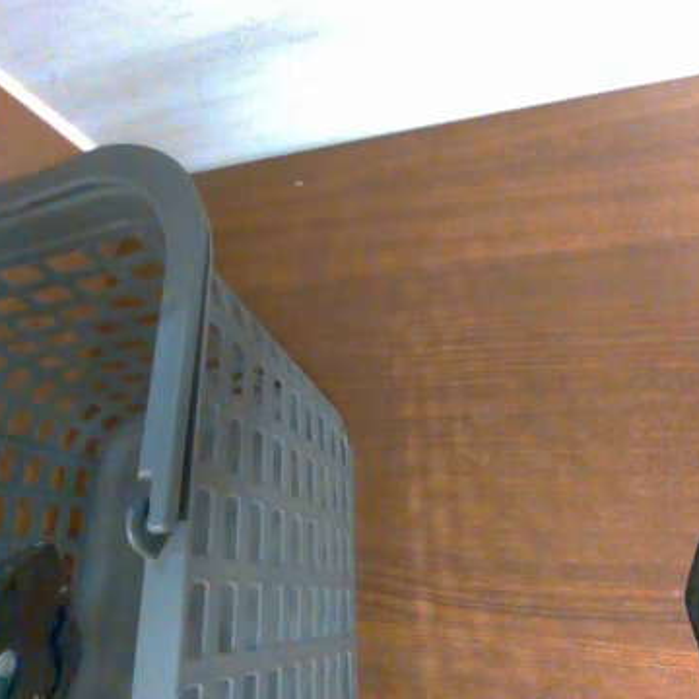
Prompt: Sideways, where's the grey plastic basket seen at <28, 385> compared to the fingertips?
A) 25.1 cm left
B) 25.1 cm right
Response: A

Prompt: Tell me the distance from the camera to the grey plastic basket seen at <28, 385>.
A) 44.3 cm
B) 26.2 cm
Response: A

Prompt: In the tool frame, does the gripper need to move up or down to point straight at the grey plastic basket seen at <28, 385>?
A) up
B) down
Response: B

